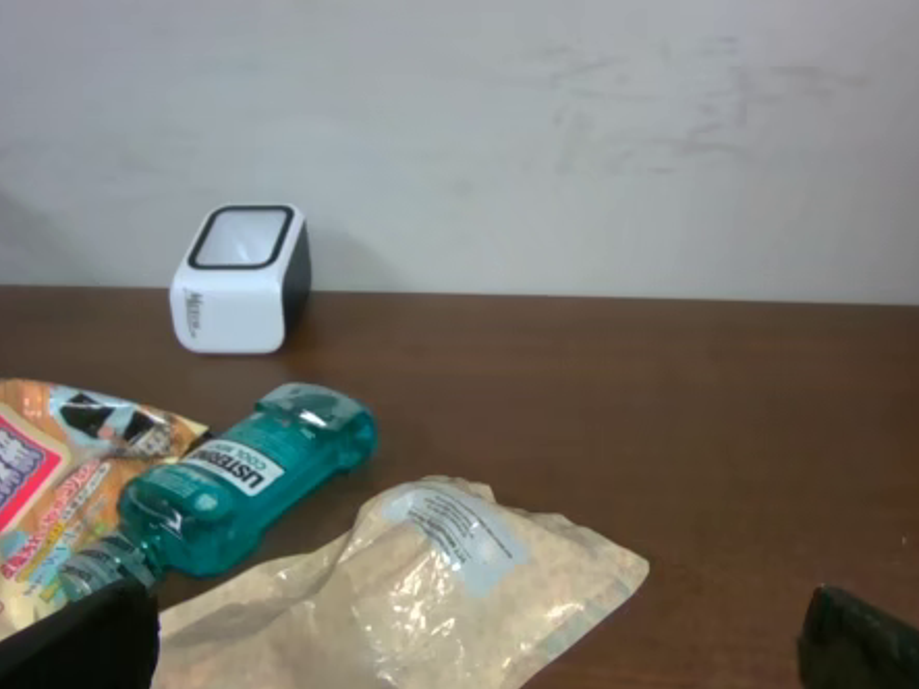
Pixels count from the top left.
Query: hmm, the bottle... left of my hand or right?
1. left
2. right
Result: 1. left
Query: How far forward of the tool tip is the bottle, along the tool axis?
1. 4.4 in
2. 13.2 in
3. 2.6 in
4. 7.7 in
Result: 4. 7.7 in
